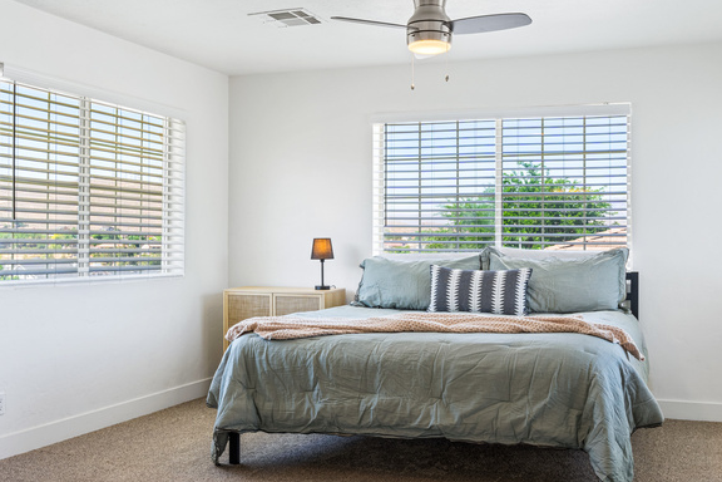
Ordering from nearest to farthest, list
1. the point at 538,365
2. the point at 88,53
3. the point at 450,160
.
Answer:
the point at 538,365
the point at 88,53
the point at 450,160

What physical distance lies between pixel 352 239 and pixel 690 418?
2604mm

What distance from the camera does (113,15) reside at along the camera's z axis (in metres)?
4.71

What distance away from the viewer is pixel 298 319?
14.4 ft

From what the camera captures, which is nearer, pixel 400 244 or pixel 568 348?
pixel 568 348

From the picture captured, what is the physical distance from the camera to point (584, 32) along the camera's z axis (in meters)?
4.97

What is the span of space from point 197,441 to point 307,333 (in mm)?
1149

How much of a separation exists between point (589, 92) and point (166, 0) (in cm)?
281

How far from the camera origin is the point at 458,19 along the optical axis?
14.3 feet

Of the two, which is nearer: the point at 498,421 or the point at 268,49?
the point at 498,421

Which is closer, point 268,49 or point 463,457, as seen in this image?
point 463,457

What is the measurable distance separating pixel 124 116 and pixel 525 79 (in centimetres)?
270

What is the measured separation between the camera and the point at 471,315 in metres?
4.61

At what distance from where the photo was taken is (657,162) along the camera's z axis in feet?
17.5

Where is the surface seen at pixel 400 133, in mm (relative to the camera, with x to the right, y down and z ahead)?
(290, -784, 6007)

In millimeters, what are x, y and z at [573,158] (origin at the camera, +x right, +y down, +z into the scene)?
(1441, -555, 5538)

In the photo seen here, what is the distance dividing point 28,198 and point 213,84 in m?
2.05

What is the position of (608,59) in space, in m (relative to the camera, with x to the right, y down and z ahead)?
(1.64, -1.20, 5.44)

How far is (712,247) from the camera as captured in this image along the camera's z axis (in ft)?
17.0

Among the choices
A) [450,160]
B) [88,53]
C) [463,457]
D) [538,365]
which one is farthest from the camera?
[450,160]

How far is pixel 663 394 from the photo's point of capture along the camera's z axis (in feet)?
17.3

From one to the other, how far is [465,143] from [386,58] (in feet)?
2.68

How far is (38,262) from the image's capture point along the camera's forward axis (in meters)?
4.59
